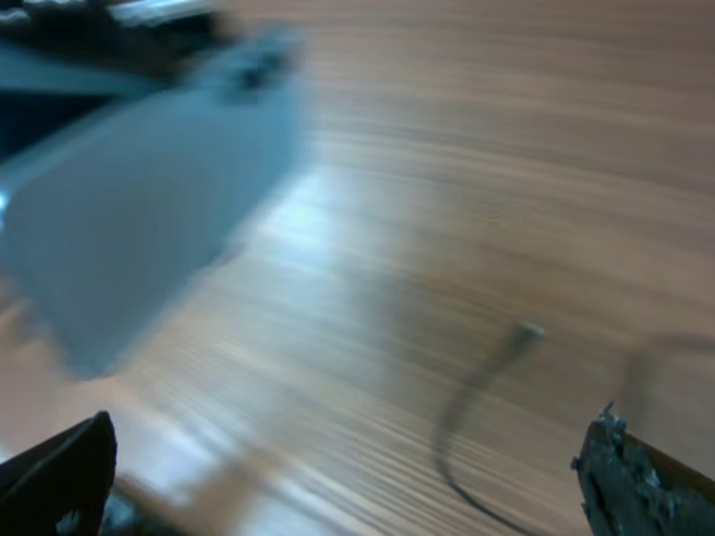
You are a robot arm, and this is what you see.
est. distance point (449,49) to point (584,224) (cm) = 25.3
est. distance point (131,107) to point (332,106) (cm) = 47.4
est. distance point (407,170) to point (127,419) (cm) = 46.5
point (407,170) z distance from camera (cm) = 53.9
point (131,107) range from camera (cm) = 14.5
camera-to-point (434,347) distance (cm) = 48.9
